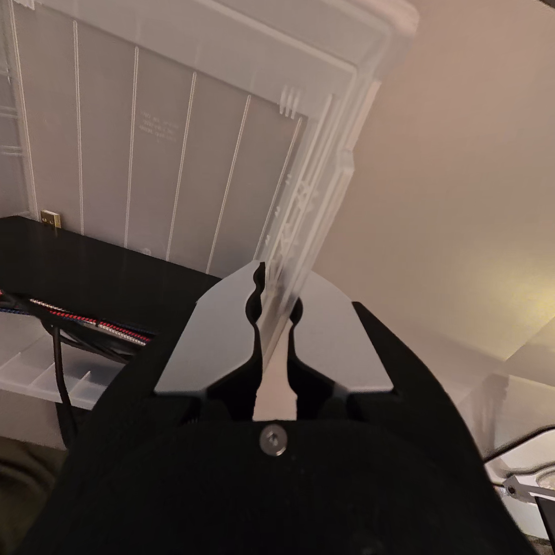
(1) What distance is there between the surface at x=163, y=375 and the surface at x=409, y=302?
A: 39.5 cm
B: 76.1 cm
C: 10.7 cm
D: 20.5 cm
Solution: D
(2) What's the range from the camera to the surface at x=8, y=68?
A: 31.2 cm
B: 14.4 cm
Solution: B
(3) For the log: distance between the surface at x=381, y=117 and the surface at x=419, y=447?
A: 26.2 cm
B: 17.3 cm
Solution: B
